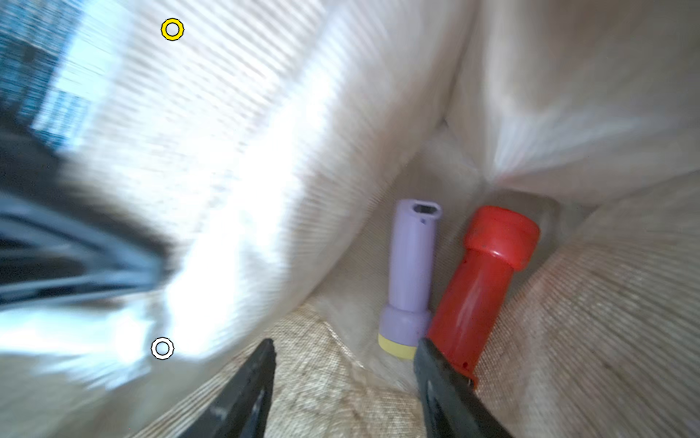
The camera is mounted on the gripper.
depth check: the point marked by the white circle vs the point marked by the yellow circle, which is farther the point marked by the white circle
